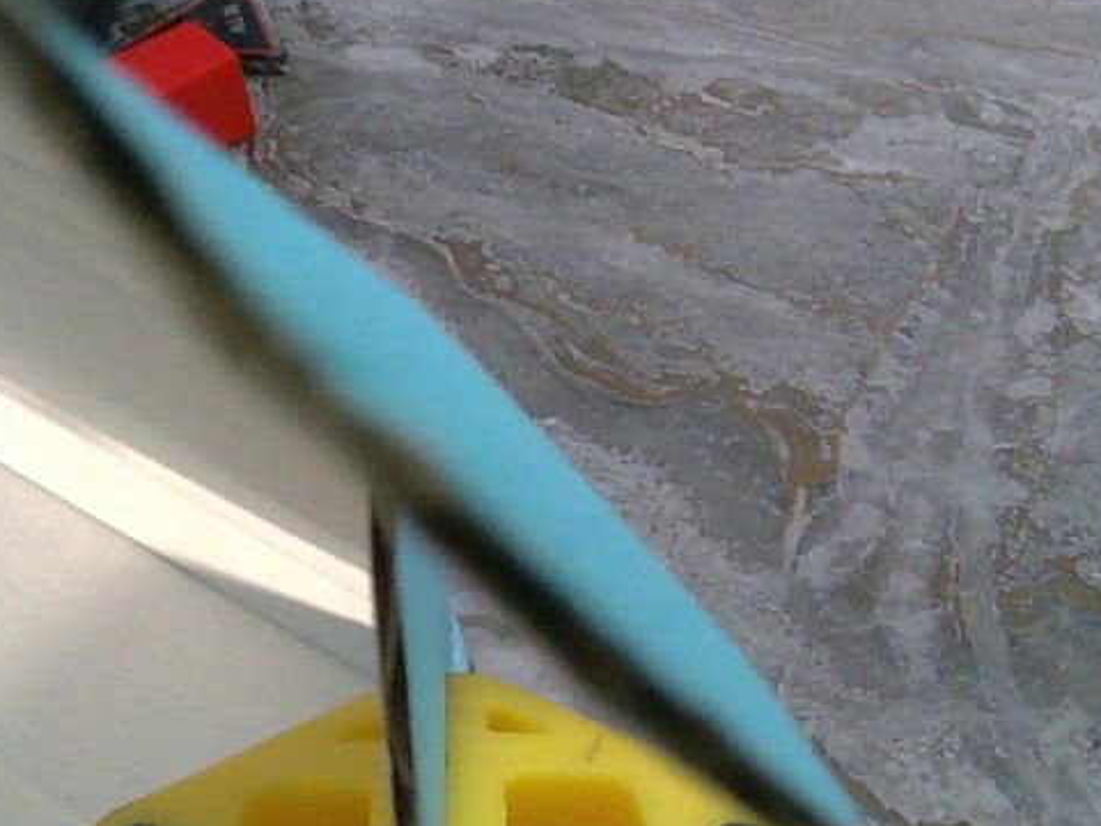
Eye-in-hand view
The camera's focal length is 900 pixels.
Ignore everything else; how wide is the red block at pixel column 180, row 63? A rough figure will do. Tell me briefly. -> I'd estimate 27 millimeters.
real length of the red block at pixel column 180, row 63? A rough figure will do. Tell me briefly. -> Best guess, 40 millimeters.
